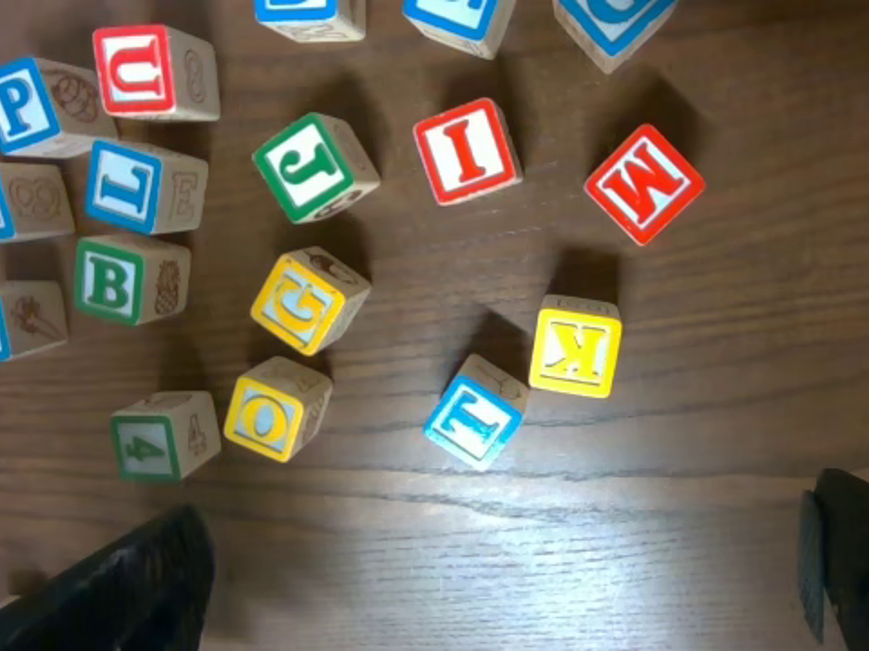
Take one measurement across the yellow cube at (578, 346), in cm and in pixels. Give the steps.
Actual span ≈ 3.0 cm
Endpoints: (536, 339), (618, 353)
Apparent span = √((618 - 536)² + (353 - 339)²) = 83 px
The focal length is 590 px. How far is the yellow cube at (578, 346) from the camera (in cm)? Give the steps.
Depth = focal length × actual span / apparent span = 590 × 3.0 / 83 = 21.3 cm
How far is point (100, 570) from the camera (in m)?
0.071
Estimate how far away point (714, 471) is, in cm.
24.7
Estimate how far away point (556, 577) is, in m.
0.270
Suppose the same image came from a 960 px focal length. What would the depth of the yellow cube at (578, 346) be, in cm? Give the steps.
Depth = focal length × actual span / apparent span = 960 × 3.0 / 83 = 34.7 cm
